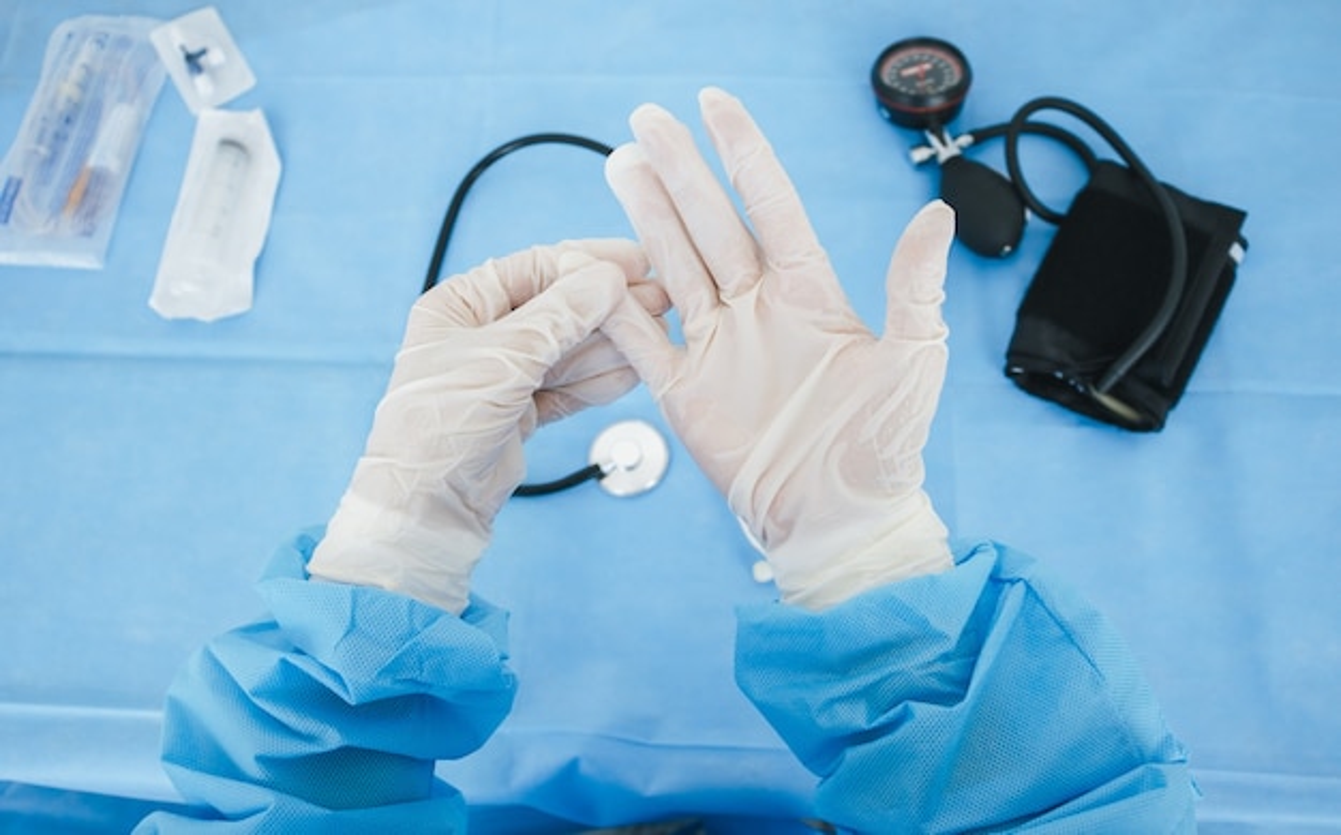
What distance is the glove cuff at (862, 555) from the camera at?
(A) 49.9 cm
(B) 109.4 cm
(A)
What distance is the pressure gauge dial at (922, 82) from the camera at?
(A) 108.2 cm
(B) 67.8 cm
(B)
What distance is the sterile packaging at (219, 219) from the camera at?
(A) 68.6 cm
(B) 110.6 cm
(A)
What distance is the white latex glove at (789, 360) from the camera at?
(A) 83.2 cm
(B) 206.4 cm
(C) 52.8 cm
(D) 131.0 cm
(C)
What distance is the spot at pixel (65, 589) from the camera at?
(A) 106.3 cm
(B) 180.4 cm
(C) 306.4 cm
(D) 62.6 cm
(D)
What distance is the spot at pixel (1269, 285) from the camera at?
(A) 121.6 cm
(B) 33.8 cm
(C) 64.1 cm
(C)
